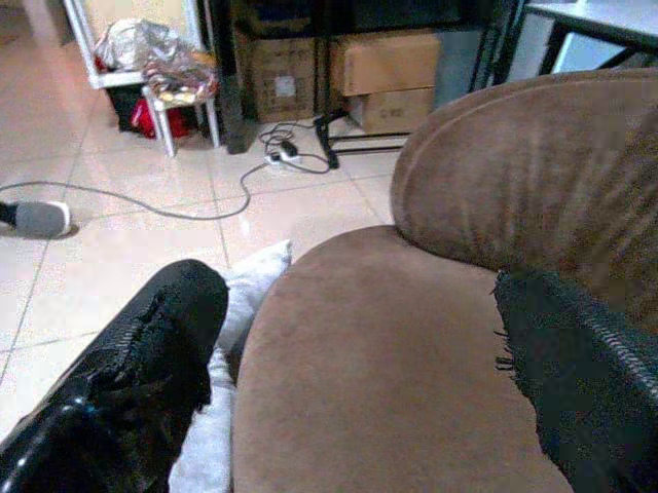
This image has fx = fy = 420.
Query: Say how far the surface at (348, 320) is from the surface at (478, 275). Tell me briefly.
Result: 26.0 centimeters
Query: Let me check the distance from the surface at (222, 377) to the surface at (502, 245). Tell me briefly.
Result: Looks like 48.9 centimeters.
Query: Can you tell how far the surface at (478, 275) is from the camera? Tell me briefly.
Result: Depth: 70.8 centimeters.
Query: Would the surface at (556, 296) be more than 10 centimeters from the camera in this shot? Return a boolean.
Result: false
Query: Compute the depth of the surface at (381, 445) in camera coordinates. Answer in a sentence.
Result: I'd estimate 45.6 centimeters.
